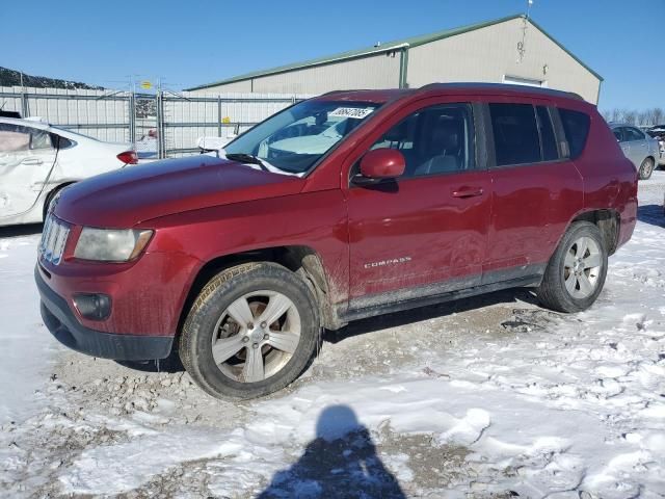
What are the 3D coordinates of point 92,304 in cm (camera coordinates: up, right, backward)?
(-28, -125, -301)

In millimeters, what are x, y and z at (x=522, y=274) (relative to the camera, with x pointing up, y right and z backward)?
(-201, 1494, -4543)

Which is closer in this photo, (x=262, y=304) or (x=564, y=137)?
(x=262, y=304)

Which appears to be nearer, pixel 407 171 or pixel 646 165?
pixel 407 171

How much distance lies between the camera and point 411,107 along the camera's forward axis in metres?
3.87

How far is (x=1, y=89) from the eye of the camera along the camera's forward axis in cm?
1518

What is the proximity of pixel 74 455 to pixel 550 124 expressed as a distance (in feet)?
13.4

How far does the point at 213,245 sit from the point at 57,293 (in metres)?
0.92

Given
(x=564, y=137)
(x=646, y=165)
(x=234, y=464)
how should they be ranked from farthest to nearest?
(x=646, y=165)
(x=564, y=137)
(x=234, y=464)

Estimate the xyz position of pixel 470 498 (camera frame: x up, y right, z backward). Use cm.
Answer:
(-110, 61, -256)

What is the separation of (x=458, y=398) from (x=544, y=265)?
1.79 m

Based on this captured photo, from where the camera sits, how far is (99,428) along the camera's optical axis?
9.92 ft

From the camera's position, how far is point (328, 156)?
3531mm

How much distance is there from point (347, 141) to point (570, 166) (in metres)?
2.11

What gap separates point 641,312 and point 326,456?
138 inches

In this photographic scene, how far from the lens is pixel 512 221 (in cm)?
426

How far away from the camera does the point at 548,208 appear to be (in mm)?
4465

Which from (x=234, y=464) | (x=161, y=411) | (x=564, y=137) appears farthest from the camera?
(x=564, y=137)

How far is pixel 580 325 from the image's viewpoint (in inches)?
185

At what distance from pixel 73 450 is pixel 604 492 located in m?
2.50

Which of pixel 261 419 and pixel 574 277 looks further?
pixel 574 277

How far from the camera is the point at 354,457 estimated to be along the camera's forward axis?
283cm

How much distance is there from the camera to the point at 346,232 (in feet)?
11.3
